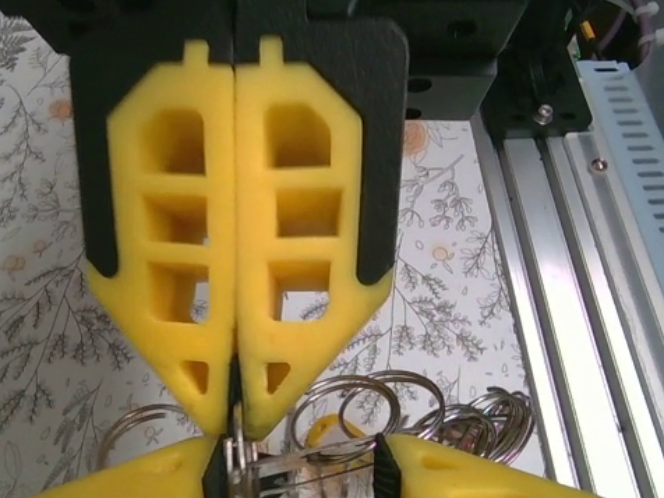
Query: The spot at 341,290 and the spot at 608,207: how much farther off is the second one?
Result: Approx. 27.8 cm.
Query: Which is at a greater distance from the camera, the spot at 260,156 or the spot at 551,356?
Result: The spot at 551,356.
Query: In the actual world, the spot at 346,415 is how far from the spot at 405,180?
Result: Approx. 16.1 cm.
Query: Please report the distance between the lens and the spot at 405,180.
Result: Approx. 37.1 cm.
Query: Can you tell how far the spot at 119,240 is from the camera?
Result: Approx. 8.7 cm.
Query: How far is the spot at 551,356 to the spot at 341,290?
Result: Approx. 26.7 cm.
